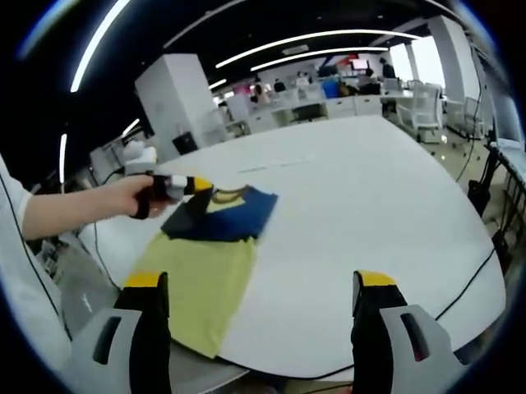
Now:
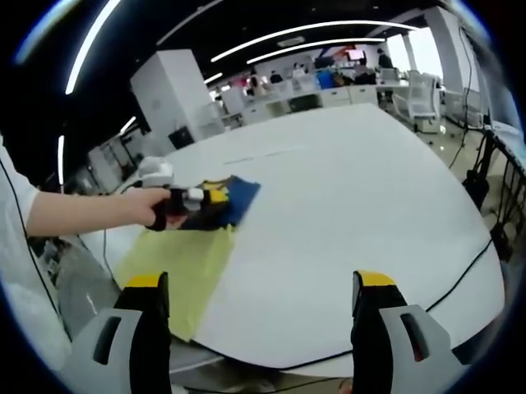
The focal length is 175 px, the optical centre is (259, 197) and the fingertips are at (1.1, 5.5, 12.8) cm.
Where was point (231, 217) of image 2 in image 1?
[251, 228]
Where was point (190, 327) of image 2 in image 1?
[215, 343]
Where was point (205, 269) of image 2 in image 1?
[227, 282]
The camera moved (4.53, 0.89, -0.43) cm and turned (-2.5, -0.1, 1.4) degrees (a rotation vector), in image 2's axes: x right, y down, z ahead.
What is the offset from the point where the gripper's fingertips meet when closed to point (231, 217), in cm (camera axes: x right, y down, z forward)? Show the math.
Same point in image 1: (251, 228)
Lens distortion: small
Without the rotation = (251, 228) rotated by (2.5, 0.1, -1.4) degrees = (252, 220)
Parallax in x = 252 - 231 = 21 px
Pixels from centre = 252 - 259 = -7 px
Depth = (focal length * move right - pixels from centre * move ahead) / parallax = (175 * 4.53 - (-7) * (-0.43)) / 21 = (792.75 - 3.01) / 21 = 789.74 / 21 = 37.6 cm
Right of the camera: about -6.2 cm
Down from the camera: about 4.3 cm
From the fingertips = (right, down, depth) - fingertips = (-6.2, 4.3, 37.6) - (1.1, 5.5, 12.8) = (-7.3, -1.2, 24.8) cm
If I closed now, would that point be between the fingertips? no
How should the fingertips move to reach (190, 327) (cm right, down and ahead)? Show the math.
Same point in image 1: (215, 343)
Lens distortion: too large to triangulate
Depth: about 19.6 cm
Right of the camera: about -10.5 cm
Down from the camera: about 19.8 cm
From the fingertips = (right, down, depth) - fingertips = (-10.5, 19.8, 19.6) - (1.1, 5.5, 12.8) = (-11.6, 14.3, 6.8) cm
If I closed now, would that point be between the fingertips? no
